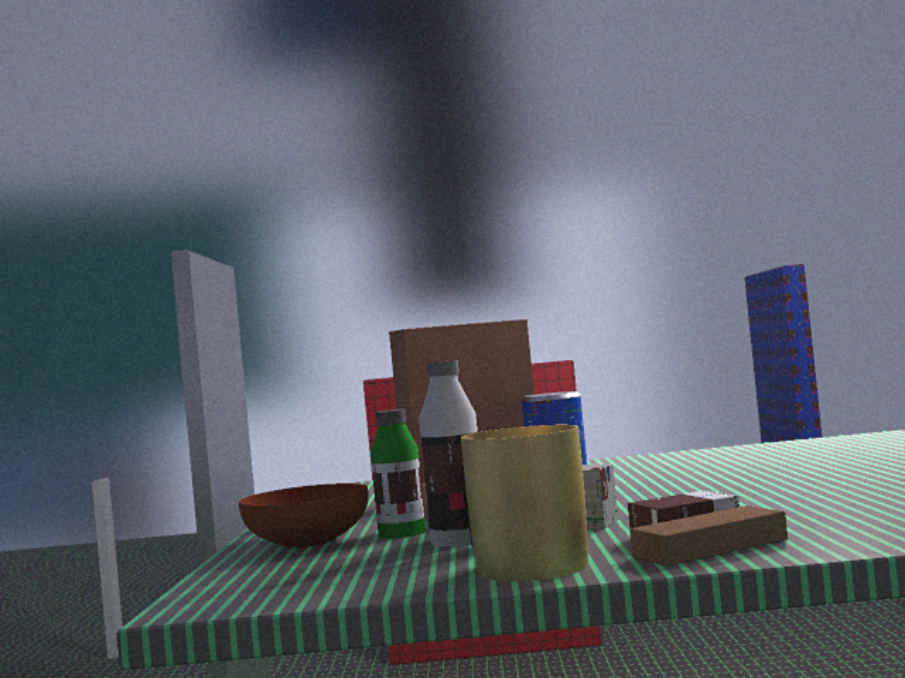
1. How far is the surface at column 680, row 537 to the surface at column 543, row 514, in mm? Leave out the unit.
108
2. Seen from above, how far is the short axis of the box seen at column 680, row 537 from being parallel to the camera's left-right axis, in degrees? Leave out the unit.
65
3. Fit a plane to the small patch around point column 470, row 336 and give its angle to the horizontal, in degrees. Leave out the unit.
90
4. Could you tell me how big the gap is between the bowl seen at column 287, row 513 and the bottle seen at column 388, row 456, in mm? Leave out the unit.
6
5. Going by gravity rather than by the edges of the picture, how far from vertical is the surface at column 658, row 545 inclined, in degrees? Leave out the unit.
0
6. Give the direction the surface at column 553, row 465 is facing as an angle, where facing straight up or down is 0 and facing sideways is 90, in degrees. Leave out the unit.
90
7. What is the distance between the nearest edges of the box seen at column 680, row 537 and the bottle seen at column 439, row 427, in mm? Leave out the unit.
170
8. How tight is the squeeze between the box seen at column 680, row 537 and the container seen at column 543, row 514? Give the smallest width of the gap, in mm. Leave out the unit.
34
